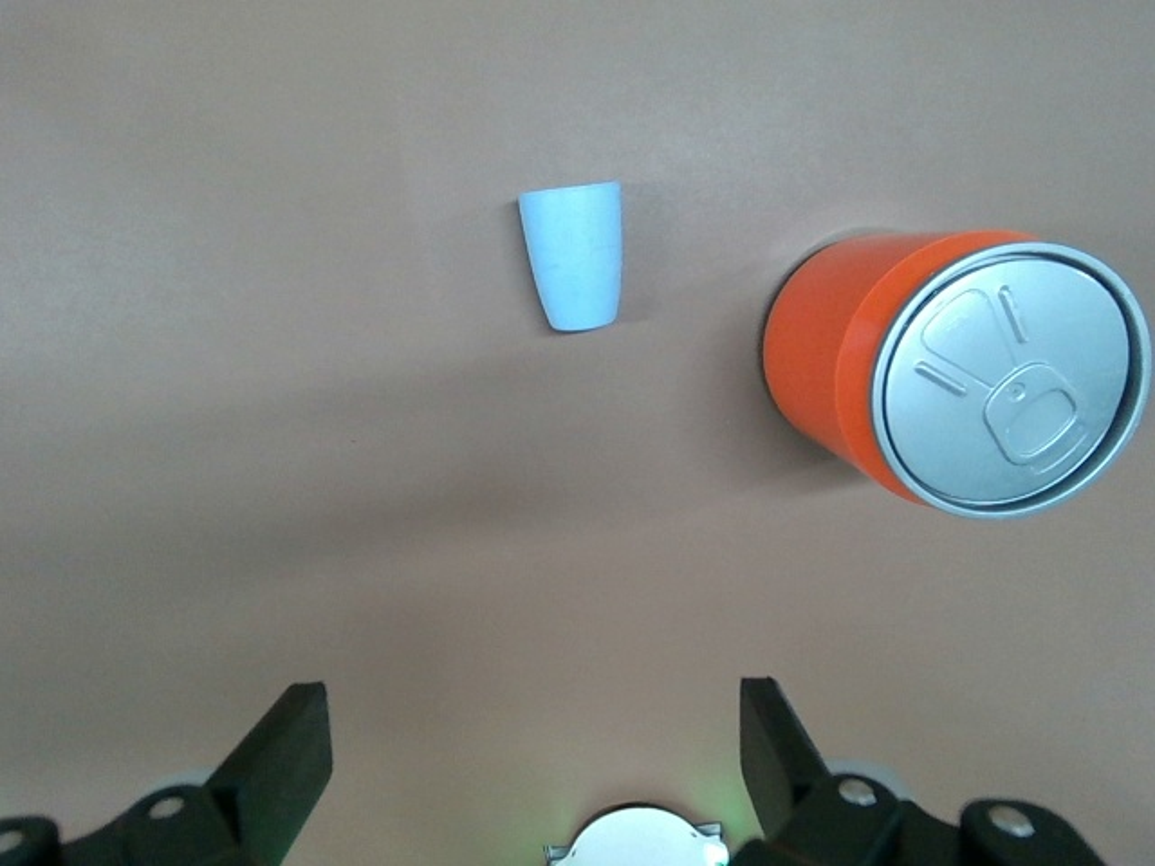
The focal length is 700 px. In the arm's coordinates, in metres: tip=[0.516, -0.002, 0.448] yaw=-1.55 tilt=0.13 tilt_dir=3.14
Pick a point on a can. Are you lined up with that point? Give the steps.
Can: pixel (968, 365)
Where the gripper would land: (565, 380)
Error right in the picture ≈ 0.234 m
Error up in the picture ≈ 0.037 m
Picture right, in the arm's axes = (cos(yaw), sin(yaw)) = (cos(-1.55), sin(-1.55)) = (0.021, -1.000)
Picture up, in the arm's axes = (-sin(yaw), cos(yaw)) = (1.000, 0.021)
Move = error right × picture right + error up × picture up = 0.234 × (0.021, -1.000) + 0.037 × (1.000, 0.021) = (0.042, -0.233) m
New position = tip + move = (0.516, -0.002) + (0.042, -0.233) = (0.558, -0.235) m
Distance to move = √(0.042² + (-0.233)²) = 0.237 m
Lined up (within 0.02 m)? 0.237 ≥ 0.02, so no
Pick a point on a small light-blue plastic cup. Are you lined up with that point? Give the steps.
Small light-blue plastic cup: pixel (571, 224)
Where the gripper would land: (565, 380)
Error right in the picture ≈ 0.008 m
Error up in the picture ≈ 0.124 m
Picture right, in the arm's axes = (cos(yaw), sin(yaw)) = (cos(-1.55), sin(-1.55)) = (0.021, -1.000)
Picture up, in the arm's axes = (-sin(yaw), cos(yaw)) = (1.000, 0.021)
Move = error right × picture right + error up × picture up = 0.008 × (0.021, -1.000) + 0.124 × (1.000, 0.021) = (0.124, -0.005) m
New position = tip + move = (0.516, -0.002) + (0.124, -0.005) = (0.640, -0.007) m
Distance to move = √(0.124² + (-0.005)²) = 0.124 m
Lined up (within 0.02 m)? 0.124 ≥ 0.02, so no
